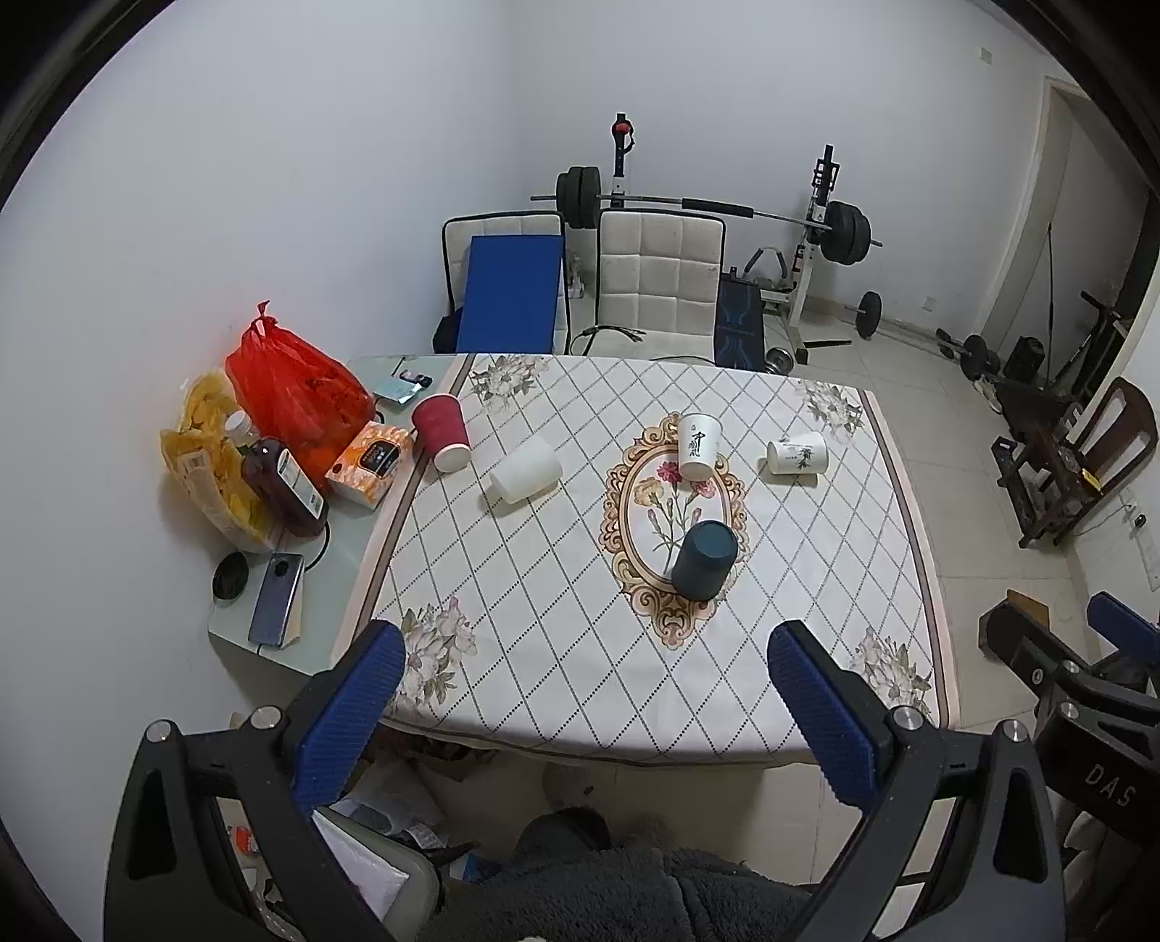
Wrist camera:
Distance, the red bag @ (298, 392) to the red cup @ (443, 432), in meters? 0.264m
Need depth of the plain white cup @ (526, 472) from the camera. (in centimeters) 63.3cm
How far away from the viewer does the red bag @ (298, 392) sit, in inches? 23.9in
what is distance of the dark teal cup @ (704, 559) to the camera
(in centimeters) 48.2cm
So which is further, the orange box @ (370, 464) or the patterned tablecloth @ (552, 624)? the orange box
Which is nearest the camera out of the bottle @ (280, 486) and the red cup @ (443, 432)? the bottle
